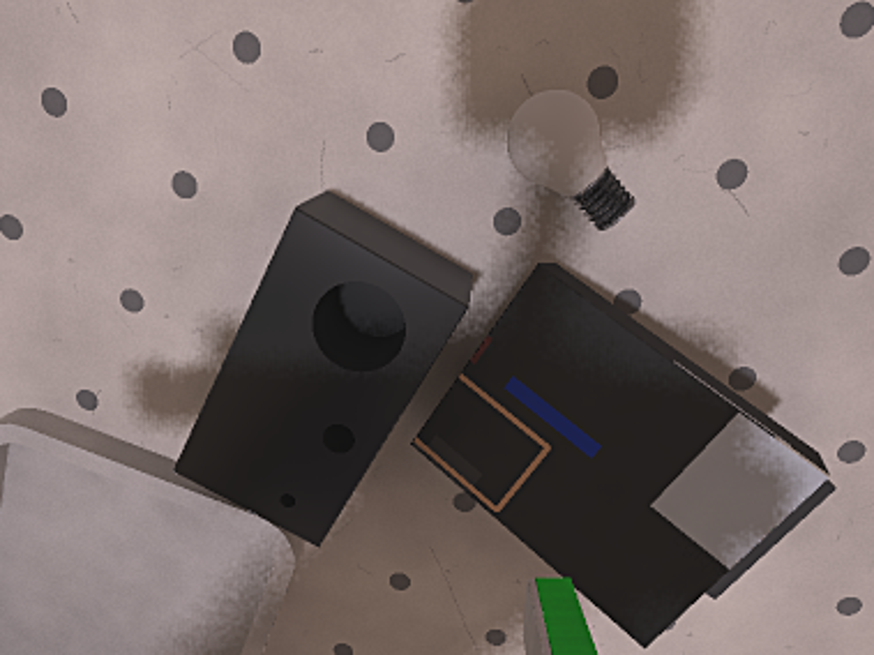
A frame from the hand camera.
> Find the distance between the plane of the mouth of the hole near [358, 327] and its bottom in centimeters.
2.8
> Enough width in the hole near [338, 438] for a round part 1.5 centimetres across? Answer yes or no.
No.
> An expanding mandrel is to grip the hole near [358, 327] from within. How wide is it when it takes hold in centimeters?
2.4
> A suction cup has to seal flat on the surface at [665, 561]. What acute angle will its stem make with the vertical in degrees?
23
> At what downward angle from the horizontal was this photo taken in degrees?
71
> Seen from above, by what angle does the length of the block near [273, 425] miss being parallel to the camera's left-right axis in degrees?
60
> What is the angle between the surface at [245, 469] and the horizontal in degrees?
0
